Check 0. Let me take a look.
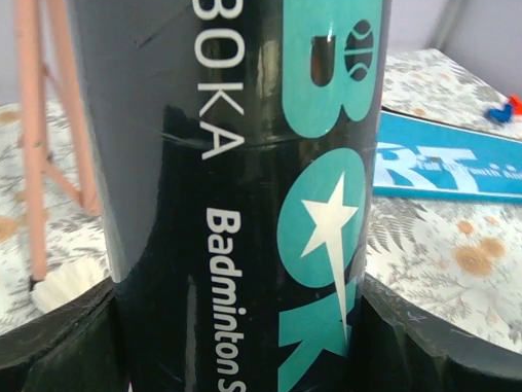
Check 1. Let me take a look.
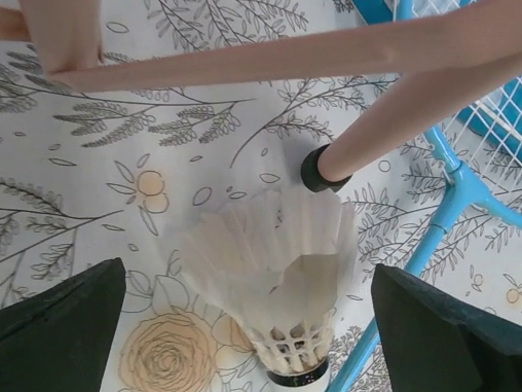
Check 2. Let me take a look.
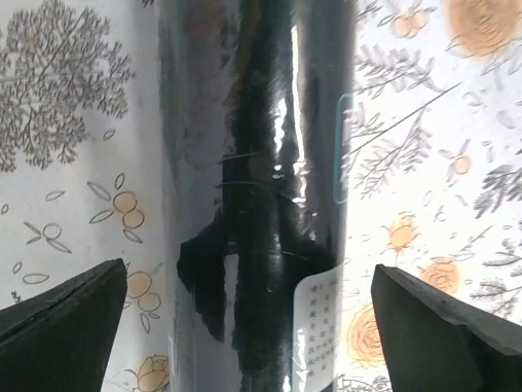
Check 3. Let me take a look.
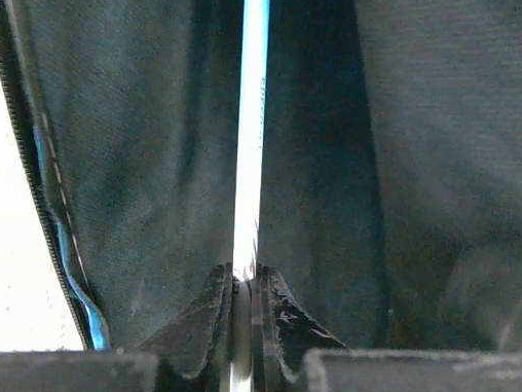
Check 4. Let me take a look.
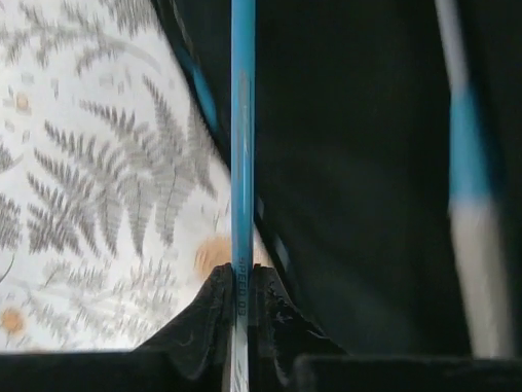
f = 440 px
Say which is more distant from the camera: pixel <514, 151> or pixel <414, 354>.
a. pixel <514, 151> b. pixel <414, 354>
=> b
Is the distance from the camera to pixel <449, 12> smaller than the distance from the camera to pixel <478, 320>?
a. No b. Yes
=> b
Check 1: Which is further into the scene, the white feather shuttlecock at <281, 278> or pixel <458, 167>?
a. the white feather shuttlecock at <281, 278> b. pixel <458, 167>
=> b
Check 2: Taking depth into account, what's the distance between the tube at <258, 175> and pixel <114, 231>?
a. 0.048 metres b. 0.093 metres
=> b
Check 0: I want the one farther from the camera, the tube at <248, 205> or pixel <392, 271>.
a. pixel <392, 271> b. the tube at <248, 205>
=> a
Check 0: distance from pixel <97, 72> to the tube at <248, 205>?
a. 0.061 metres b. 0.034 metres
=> b
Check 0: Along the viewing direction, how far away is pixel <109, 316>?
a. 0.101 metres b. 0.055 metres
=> a
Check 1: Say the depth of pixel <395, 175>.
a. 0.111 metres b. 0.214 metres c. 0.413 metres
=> b
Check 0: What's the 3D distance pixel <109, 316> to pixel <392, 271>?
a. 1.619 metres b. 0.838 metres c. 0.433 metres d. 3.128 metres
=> c
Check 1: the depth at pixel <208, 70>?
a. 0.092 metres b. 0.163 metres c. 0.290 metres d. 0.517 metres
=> a
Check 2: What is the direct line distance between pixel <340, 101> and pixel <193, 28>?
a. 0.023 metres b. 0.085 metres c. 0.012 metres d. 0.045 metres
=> d
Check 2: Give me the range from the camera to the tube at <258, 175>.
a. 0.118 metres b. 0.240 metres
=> a
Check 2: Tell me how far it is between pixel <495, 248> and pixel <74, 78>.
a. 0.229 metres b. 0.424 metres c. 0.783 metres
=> a
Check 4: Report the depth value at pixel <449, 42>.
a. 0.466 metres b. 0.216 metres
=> b
